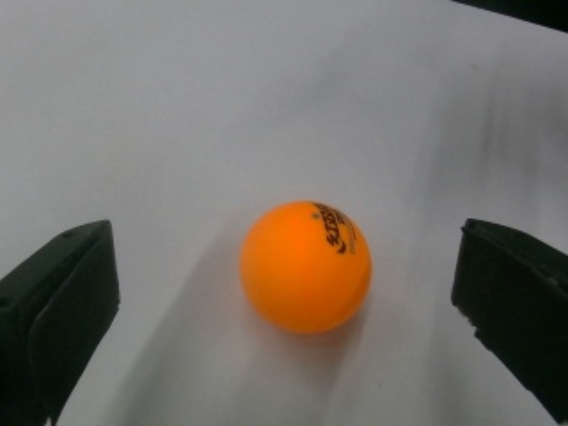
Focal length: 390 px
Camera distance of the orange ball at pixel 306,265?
About 10.1 centimetres
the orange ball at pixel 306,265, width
About 3.8 centimetres
